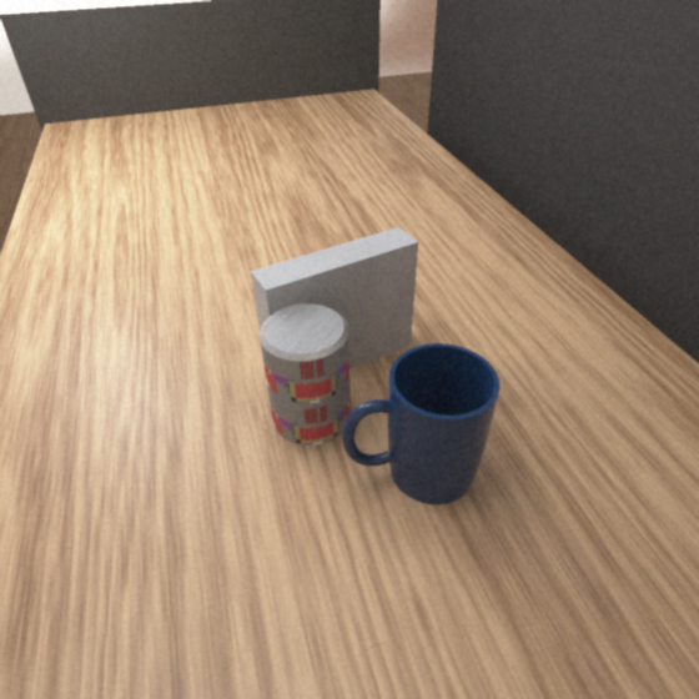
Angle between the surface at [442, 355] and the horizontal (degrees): 90°
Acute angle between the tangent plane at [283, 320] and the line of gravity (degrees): 90°
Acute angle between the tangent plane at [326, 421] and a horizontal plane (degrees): 90°
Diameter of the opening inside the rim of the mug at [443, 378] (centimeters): 7.4 centimetres
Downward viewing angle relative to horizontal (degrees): 41°
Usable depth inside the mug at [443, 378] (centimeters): 10.4 centimetres
